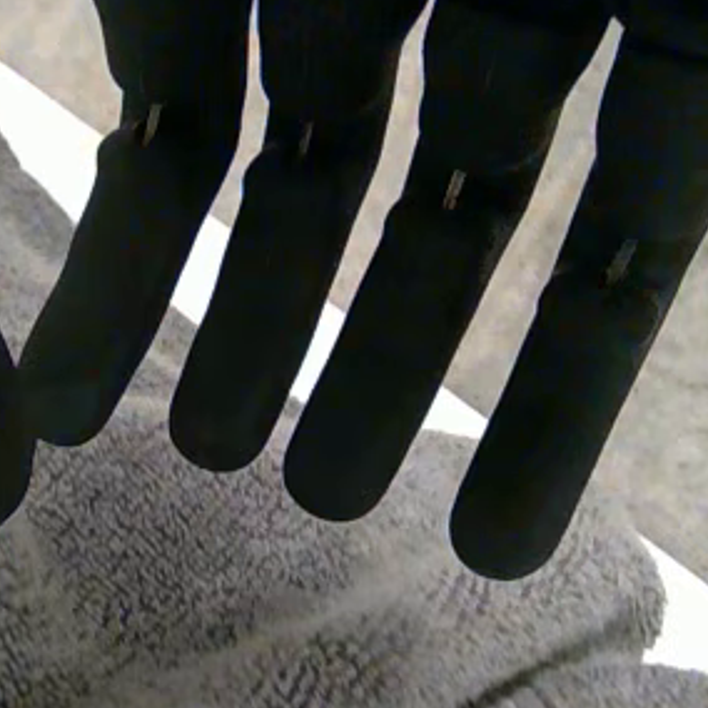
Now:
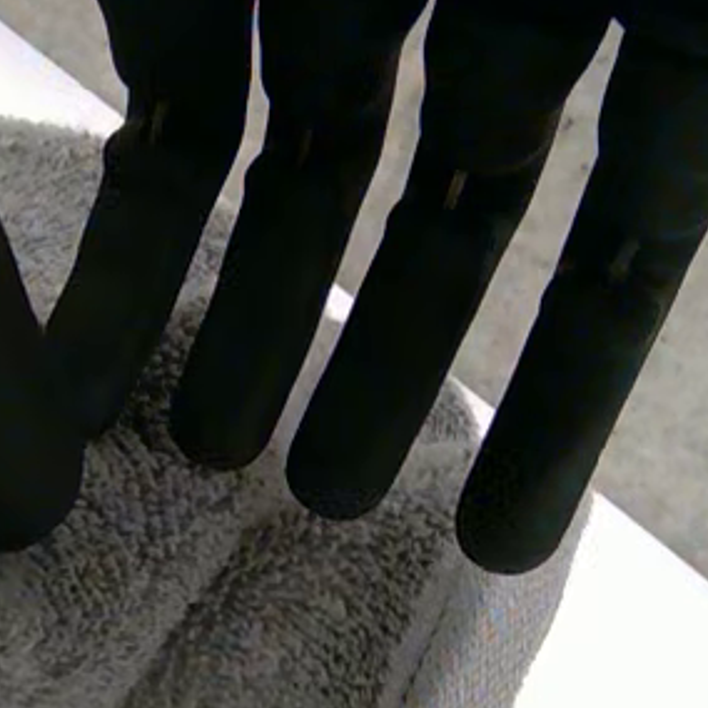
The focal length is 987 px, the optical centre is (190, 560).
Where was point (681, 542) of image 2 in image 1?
out of view
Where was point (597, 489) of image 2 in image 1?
out of view
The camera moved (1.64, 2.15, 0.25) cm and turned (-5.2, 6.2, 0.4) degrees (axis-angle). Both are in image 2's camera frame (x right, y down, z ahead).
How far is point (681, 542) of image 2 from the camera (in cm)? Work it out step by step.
Match in image 1: out of view, so can't triangulate
Estimated depth: about 57.8 cm
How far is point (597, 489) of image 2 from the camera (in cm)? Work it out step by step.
Match in image 1: out of view, so can't triangulate
Estimated depth: about 59.2 cm
